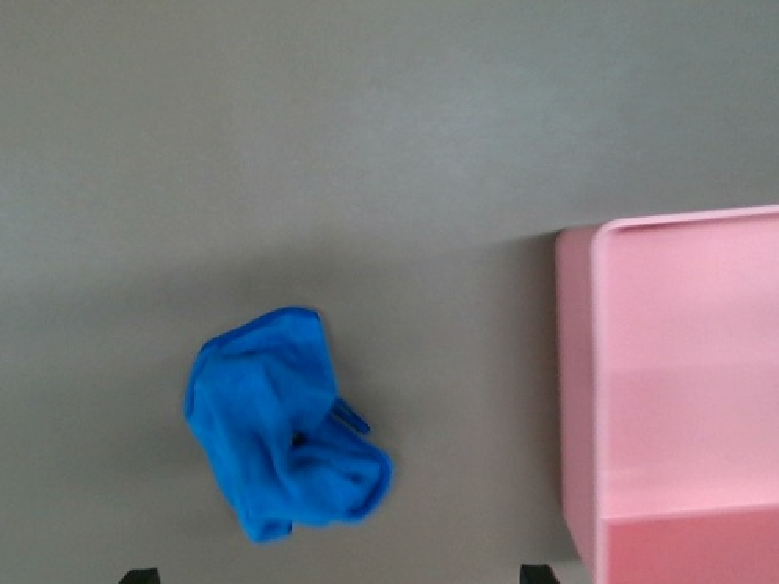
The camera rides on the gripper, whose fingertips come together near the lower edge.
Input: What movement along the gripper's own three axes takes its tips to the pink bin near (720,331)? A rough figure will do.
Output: right: 247 millimetres, then up: 49 millimetres, then forward: 258 millimetres
